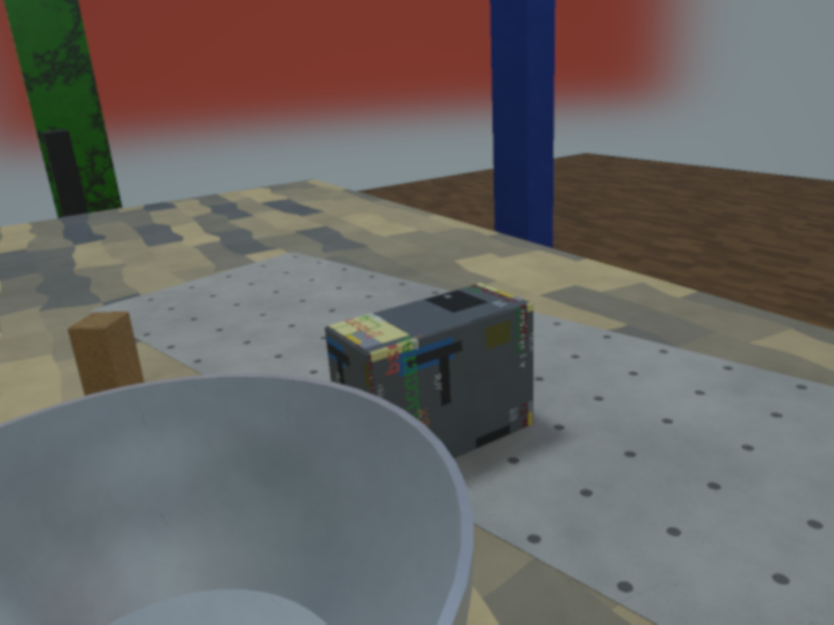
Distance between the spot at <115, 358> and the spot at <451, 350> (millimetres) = 195
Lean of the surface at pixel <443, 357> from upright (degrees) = 0
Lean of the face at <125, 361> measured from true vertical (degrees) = 0
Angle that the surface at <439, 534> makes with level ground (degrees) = 75
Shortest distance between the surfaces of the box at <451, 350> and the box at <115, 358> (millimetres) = 136
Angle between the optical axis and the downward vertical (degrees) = 69
